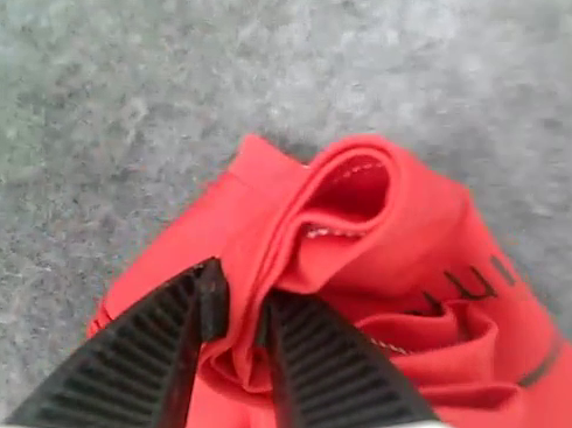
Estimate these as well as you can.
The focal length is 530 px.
Which lies at a shorter distance from the camera: the spot at pixel (260, 304) or the spot at pixel (155, 36)? the spot at pixel (260, 304)
Which lies at a shorter distance from the camera: the spot at pixel (210, 142) or the spot at pixel (330, 329)? the spot at pixel (330, 329)
I want to know how far the spot at pixel (8, 179) is from the spot at pixel (260, 304). 4.3 in
Depth estimate for the spot at pixel (199, 98), please. 7.1 in
What's the depth to the spot at pixel (8, 179)? 6.9 in
Guess how far the spot at pixel (143, 86) is from the lens. 7.0 in
Next, the distance between the spot at pixel (143, 86) and the spot at pixel (330, 329). 4.4 in
